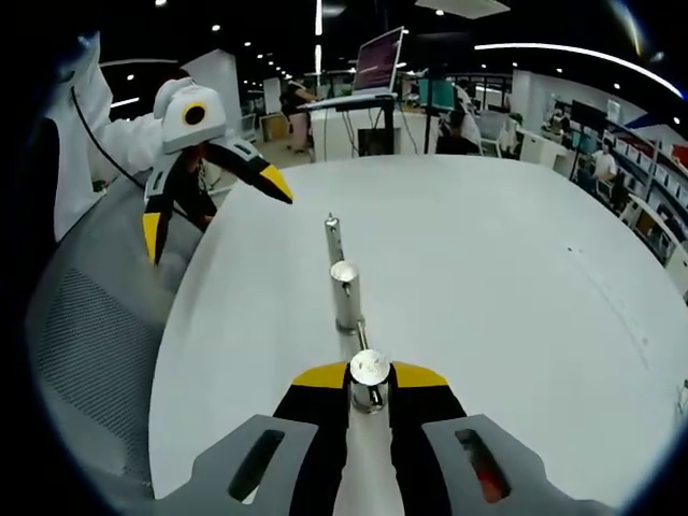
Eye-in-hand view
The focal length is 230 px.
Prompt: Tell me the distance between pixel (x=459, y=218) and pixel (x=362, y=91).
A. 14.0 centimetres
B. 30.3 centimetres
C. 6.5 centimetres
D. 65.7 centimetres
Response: D

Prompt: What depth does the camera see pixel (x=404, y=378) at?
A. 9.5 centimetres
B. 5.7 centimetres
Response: A

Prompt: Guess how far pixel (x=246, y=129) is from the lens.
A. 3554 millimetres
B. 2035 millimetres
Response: A

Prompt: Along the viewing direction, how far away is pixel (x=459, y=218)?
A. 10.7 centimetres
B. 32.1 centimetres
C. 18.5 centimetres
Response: B

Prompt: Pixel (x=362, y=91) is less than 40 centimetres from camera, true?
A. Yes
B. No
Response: B

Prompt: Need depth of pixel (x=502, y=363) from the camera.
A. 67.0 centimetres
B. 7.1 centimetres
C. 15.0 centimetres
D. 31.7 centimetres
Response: C

